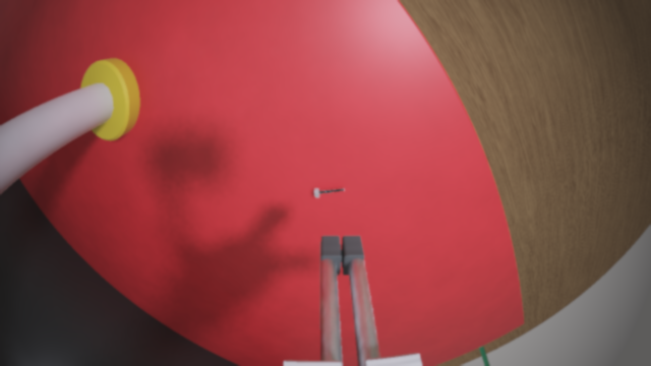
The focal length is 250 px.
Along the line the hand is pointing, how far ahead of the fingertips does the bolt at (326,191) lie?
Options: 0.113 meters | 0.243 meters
0.113 meters
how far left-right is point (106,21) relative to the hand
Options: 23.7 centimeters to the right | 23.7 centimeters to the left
23.7 centimeters to the left
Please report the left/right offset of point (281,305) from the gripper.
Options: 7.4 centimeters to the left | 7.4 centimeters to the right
7.4 centimeters to the left
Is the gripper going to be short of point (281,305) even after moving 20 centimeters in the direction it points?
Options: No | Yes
No
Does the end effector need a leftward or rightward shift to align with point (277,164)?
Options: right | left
left
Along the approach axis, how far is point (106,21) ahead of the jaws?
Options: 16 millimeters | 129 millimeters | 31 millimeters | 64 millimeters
129 millimeters
